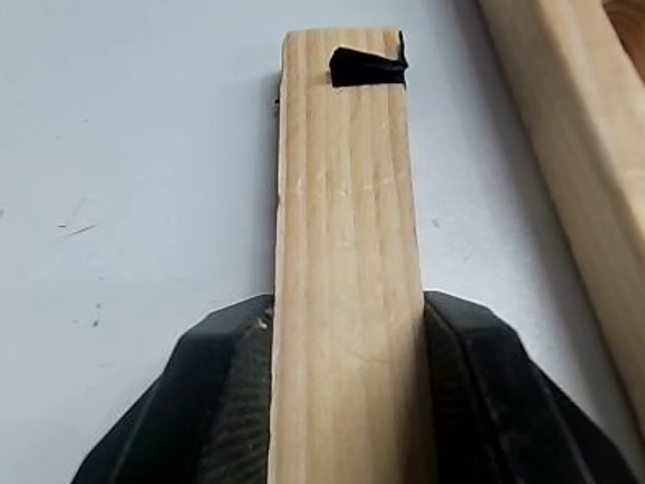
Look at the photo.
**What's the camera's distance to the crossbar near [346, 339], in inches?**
3.5 in.

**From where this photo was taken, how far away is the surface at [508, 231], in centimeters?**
11.5 cm.

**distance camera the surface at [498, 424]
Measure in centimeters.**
5.8 cm.

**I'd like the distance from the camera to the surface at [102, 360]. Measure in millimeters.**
107 mm.

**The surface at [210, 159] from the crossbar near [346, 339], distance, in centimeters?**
6.3 cm.

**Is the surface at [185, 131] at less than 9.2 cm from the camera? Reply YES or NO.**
NO.

